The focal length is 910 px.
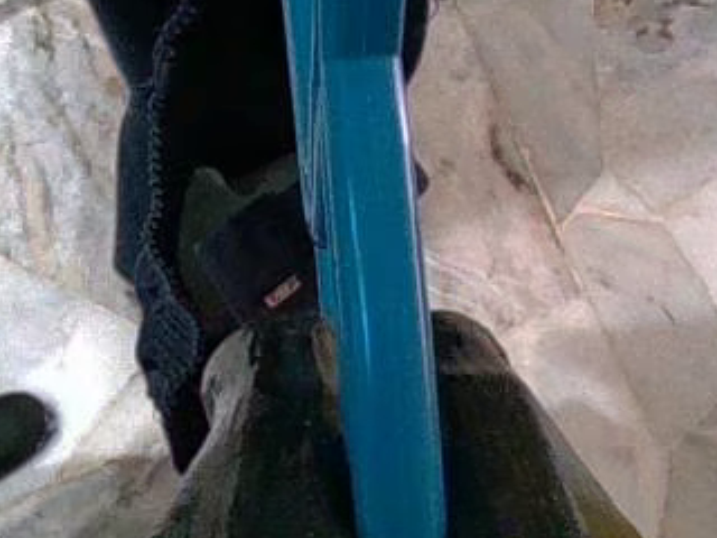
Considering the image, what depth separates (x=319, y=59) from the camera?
7.0cm

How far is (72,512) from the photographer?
737mm

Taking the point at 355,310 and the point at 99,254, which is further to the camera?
the point at 99,254

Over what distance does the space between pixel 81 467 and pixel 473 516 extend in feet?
2.451

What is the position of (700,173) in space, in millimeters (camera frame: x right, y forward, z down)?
(353, 949, -97)

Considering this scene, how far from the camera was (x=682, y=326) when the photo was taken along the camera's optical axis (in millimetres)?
872

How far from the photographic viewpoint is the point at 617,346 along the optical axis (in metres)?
0.857

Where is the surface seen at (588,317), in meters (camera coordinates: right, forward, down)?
(0.219, 0.867, 0.047)

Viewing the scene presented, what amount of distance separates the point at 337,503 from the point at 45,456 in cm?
75.4

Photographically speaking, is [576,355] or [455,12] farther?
[455,12]

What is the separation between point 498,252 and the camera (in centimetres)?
88.7

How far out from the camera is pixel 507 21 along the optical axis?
3.316ft

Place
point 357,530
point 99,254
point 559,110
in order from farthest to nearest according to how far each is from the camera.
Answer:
point 559,110 > point 99,254 > point 357,530

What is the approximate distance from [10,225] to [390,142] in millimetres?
842

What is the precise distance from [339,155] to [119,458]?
740mm

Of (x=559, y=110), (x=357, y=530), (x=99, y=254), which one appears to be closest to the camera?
(x=357, y=530)

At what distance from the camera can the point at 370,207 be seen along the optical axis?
0.216ft

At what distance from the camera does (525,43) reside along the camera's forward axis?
0.999m

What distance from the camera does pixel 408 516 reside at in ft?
0.197

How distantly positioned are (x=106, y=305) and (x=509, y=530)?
79.3cm

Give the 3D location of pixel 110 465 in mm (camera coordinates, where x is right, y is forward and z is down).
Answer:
(-209, 755, 166)

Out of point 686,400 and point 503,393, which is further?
point 686,400

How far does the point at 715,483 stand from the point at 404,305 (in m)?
0.834
